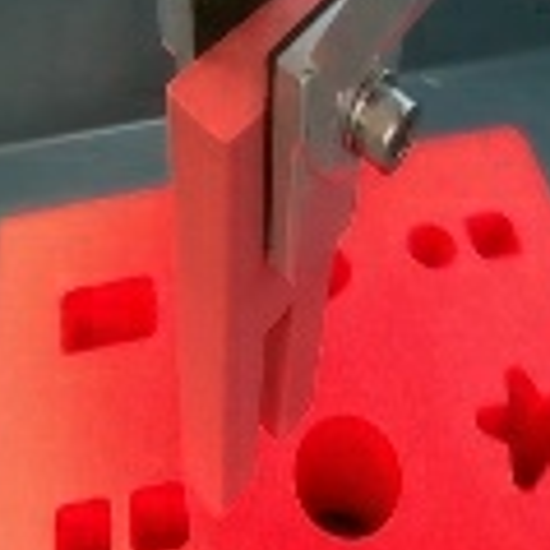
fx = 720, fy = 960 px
[INFO] farther of the point at [473, 335] and the point at [311, 154]: point at [473, 335]
[INFO] the point at [501, 385] to the point at [473, 335] straight line (mm): 18
[INFO] distance between the point at [150, 547] and the point at [311, 154] (mm): 151
[INFO] the point at [501, 385] distance to camera (mm): 255
